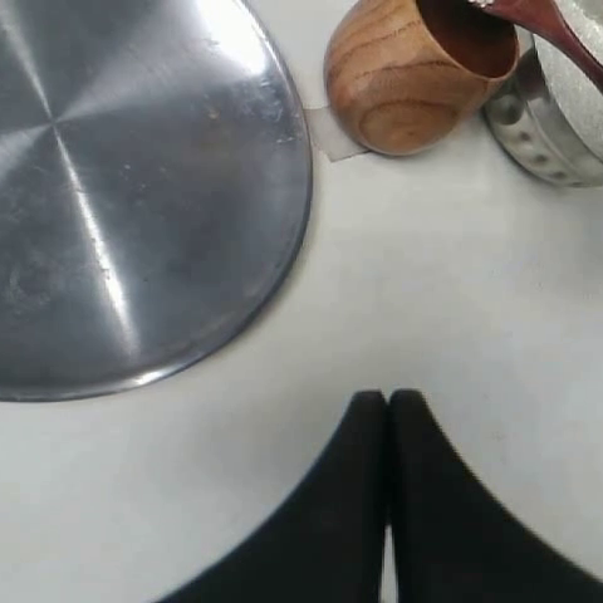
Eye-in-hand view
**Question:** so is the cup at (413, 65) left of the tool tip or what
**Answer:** No.

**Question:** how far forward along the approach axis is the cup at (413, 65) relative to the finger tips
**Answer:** 17.6 centimeters.

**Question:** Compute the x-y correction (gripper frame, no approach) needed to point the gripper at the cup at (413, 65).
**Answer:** Right by 1.3 centimeters, up by 6.2 centimeters.

